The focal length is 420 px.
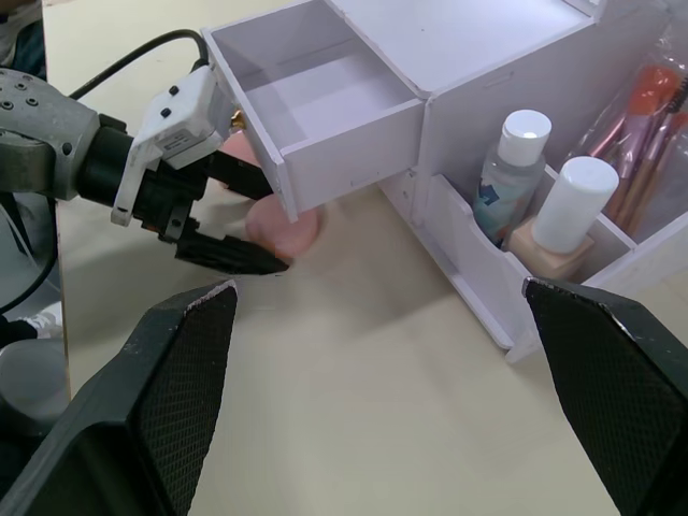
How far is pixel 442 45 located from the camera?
240 mm

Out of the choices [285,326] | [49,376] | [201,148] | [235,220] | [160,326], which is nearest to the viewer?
[160,326]

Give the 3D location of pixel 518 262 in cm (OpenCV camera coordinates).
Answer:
(9.1, 0.4, 22.4)

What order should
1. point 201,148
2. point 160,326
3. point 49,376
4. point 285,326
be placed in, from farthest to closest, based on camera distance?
point 49,376 > point 285,326 > point 201,148 > point 160,326

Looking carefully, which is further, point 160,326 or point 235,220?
point 235,220

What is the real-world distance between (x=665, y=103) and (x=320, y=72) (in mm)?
221

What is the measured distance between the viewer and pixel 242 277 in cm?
29.9

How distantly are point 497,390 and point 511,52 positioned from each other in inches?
7.59

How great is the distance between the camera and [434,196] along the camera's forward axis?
270 mm

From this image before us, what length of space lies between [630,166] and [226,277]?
277 millimetres

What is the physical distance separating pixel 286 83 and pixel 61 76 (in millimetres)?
307

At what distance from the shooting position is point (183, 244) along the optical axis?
26.3 cm

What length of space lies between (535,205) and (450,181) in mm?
54

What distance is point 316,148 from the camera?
20.9 cm

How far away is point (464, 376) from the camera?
0.256 meters

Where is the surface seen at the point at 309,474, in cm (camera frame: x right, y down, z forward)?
(-2.0, 12.0, 22.9)

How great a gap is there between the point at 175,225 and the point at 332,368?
12.9 centimetres

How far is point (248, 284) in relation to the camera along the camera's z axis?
0.296m

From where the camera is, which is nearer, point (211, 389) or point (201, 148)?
point (211, 389)

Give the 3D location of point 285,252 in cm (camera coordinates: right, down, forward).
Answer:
(-4.4, -0.2, 30.6)

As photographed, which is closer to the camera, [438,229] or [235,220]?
[438,229]

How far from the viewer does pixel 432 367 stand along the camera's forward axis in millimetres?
260

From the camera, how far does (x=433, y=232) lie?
0.292 m
